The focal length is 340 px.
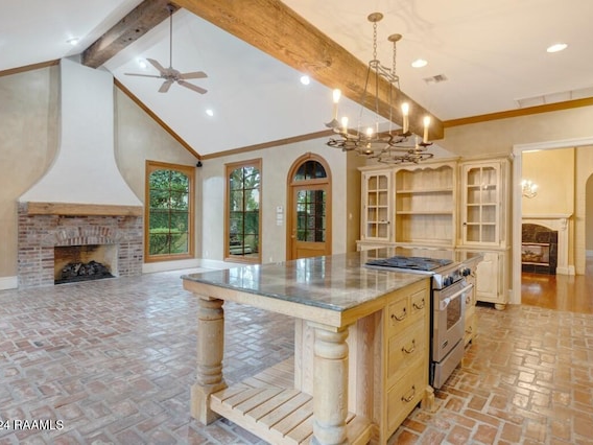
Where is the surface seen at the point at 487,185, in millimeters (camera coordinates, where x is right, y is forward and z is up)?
(2837, 5036, 552)

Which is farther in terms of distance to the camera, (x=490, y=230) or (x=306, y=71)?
(x=490, y=230)

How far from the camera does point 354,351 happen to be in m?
1.91

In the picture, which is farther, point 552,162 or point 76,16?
point 552,162

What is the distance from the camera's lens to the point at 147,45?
18.5 ft

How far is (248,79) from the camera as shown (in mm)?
5681

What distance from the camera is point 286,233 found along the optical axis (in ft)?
23.6

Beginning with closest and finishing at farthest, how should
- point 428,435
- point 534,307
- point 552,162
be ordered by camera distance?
point 428,435 → point 534,307 → point 552,162

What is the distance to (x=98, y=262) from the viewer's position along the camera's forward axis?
7317 mm

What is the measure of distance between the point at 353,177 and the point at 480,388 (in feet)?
14.2

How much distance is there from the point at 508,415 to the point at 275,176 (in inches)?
234

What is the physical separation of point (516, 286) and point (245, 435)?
4684 mm

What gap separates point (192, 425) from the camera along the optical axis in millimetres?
2109

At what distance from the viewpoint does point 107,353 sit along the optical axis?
3207 mm

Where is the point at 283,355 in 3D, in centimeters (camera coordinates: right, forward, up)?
(-12, 316, -123)

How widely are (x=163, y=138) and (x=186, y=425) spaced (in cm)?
716

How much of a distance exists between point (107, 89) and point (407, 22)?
6086mm

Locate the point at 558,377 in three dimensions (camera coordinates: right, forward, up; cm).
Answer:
(213, 274, -126)

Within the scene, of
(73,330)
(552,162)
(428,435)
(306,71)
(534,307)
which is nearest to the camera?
(428,435)

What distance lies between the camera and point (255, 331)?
3.82 metres

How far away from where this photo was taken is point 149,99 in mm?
7369

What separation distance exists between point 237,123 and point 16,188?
4023 mm

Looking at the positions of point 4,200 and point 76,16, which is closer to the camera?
point 76,16
